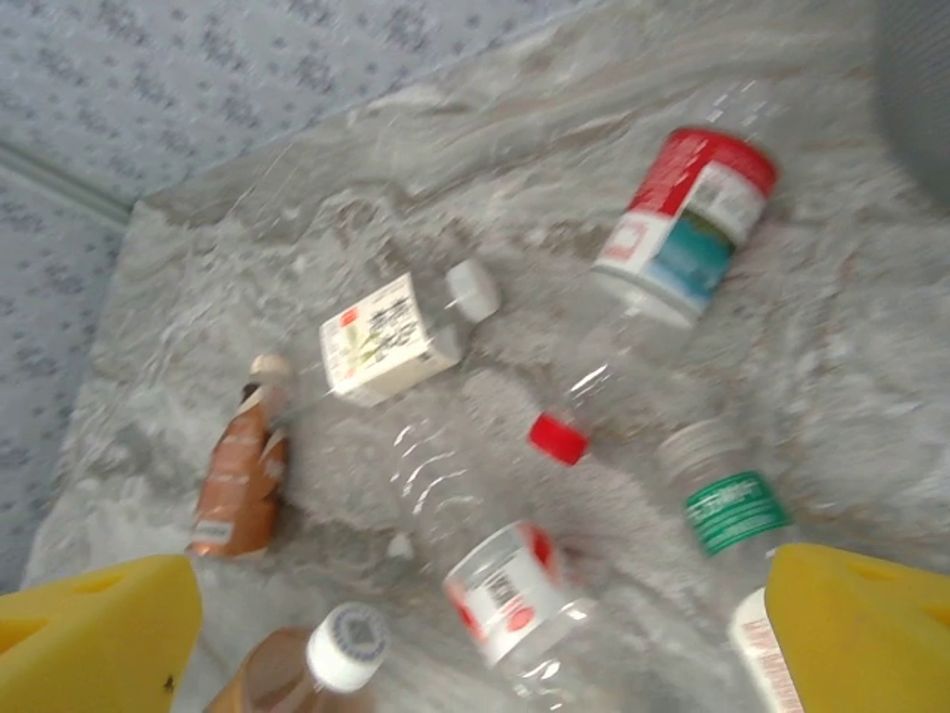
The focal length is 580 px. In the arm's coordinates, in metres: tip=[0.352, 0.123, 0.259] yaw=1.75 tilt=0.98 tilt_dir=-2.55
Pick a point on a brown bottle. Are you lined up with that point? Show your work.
Brown bottle: pixel (345, 645)
Where the gripper would land if lowered vertically: (737, 598)
Error right in the picture ≈ -0.131 m
Error up in the picture ≈ -0.016 m
Picture right, in the arm's axes = (cos(yaw), sin(yaw)) = (cos(1.75), sin(1.75)) = (-0.178, 0.984)
Picture up, in the arm's axes = (-sin(yaw), cos(yaw)) = (-0.984, -0.178)
Move = error right × picture right + error up × picture up = -0.131 × (-0.178, 0.984) + (-0.016) × (-0.984, -0.178) = (0.039, -0.126) m
Goal = tip + move = (0.352, 0.123) + (0.039, -0.126) = (0.391, -0.003) m
Distance to move = √(0.039² + (-0.126)²) = 0.132 m
Lined up (within 0.02 m)? 0.132 ≥ 0.02, so no
